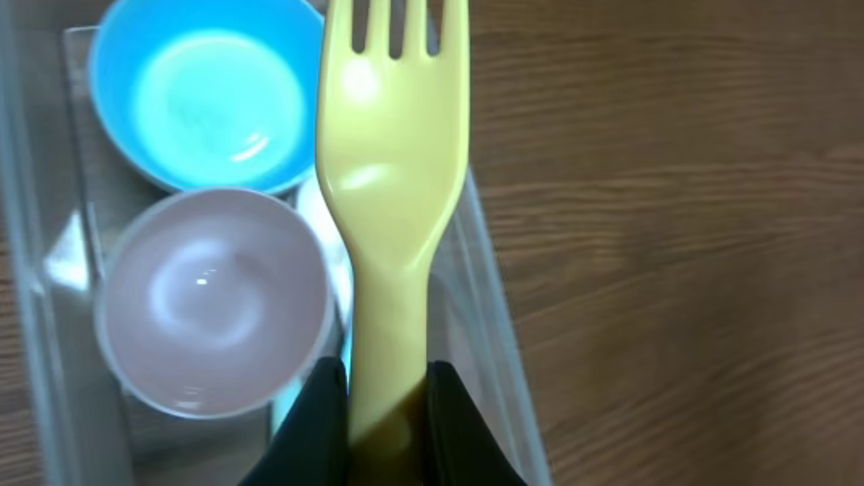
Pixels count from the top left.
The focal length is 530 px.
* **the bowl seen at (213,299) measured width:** 0.075 m.
